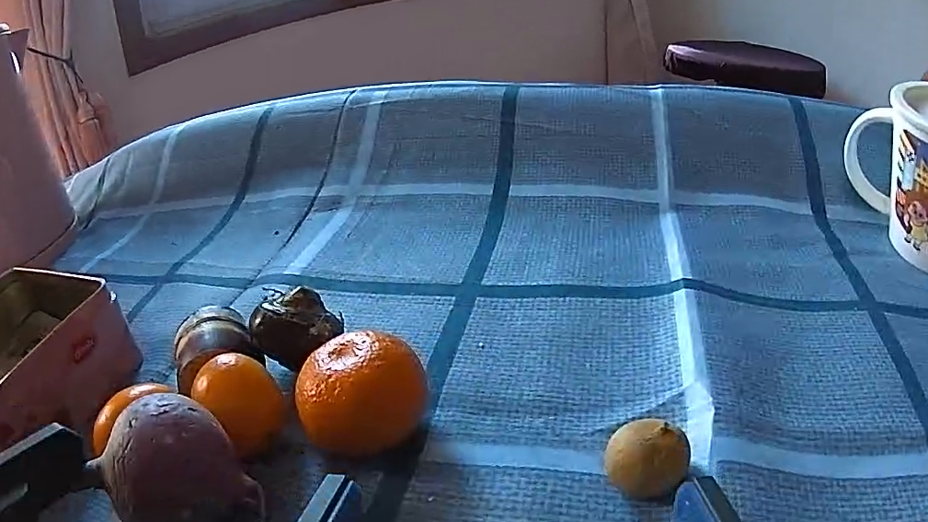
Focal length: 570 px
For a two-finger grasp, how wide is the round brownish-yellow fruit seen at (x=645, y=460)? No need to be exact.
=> 3 cm.
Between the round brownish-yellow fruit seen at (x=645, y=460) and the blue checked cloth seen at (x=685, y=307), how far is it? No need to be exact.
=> 10 cm.
